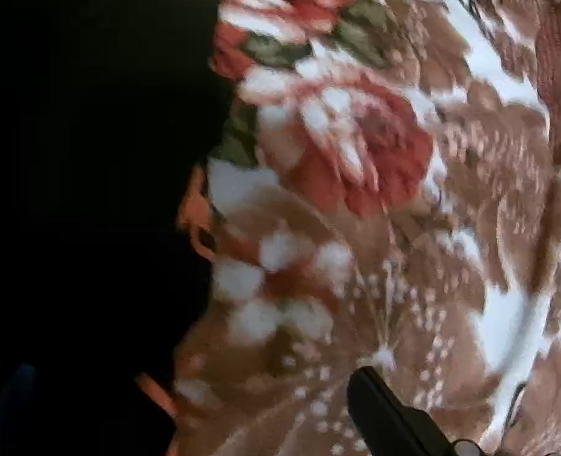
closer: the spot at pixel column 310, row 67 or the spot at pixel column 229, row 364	the spot at pixel column 229, row 364
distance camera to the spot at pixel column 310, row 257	7.2 inches
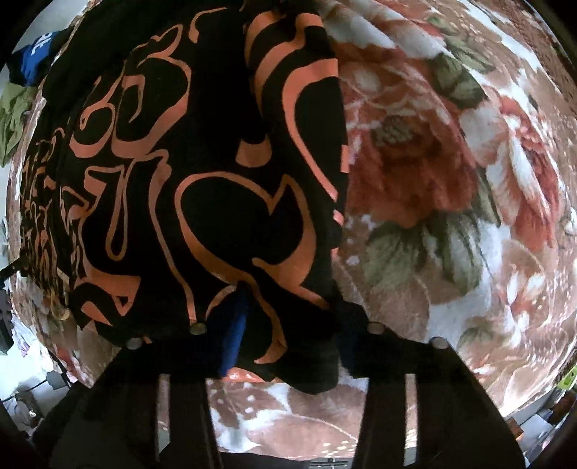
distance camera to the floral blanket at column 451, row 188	4.7 inches
